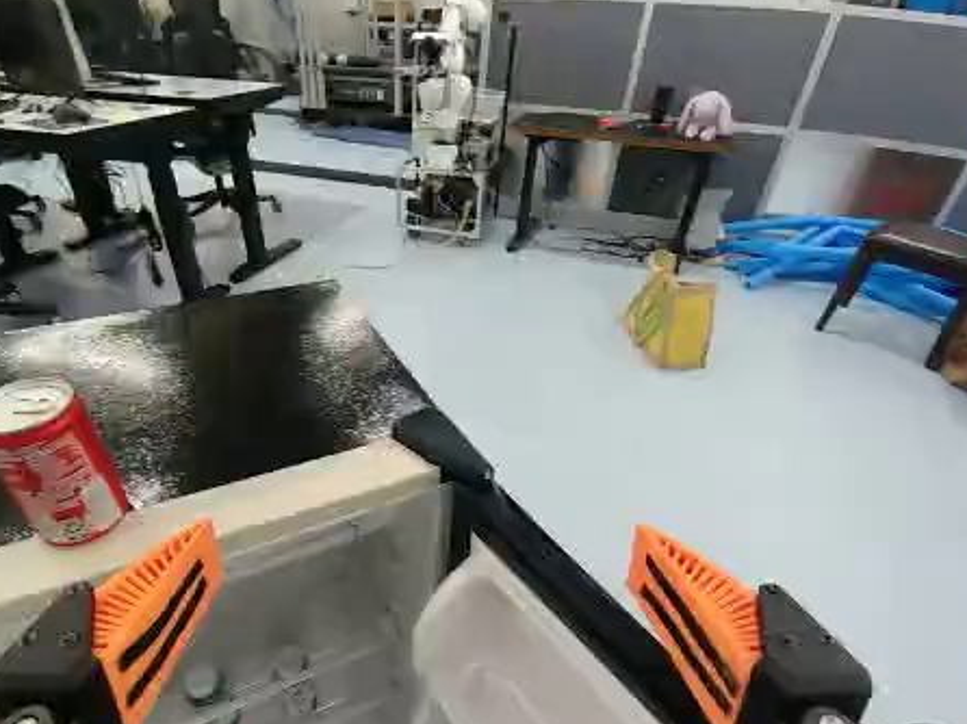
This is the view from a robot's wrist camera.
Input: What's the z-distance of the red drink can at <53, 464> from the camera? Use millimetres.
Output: 306 millimetres
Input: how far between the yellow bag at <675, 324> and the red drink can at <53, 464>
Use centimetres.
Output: 208.8 centimetres
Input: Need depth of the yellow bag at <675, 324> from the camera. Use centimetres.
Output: 197.1 centimetres
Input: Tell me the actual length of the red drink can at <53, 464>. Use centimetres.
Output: 11.0 centimetres
